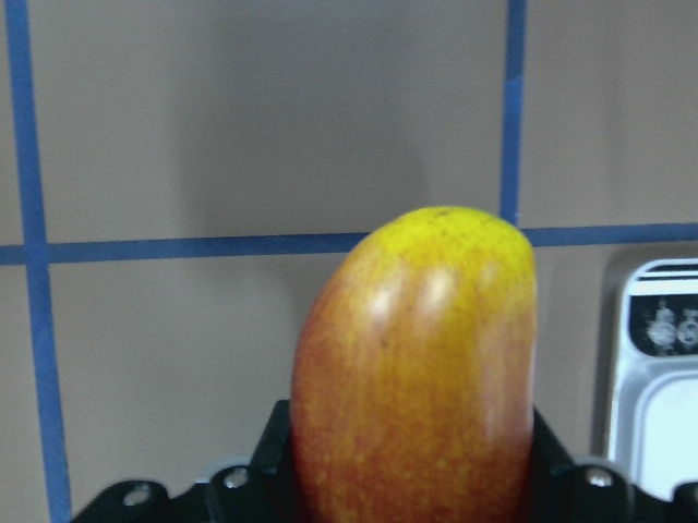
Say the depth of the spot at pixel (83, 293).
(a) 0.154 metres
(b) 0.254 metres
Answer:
(b) 0.254 metres
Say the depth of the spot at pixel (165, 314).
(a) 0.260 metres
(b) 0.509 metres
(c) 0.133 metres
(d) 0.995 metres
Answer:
(a) 0.260 metres
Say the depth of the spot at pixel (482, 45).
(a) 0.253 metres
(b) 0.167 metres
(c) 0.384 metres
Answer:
(a) 0.253 metres
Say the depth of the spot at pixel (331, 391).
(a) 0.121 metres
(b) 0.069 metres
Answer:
(a) 0.121 metres
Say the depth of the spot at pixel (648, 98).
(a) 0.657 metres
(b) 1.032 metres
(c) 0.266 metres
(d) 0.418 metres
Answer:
(c) 0.266 metres
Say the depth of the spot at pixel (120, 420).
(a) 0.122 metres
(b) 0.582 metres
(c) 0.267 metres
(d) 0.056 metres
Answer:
(c) 0.267 metres
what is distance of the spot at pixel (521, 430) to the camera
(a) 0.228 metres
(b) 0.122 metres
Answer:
(b) 0.122 metres
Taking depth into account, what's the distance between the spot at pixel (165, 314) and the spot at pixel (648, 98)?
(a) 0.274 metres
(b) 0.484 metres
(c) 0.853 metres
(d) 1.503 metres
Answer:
(a) 0.274 metres
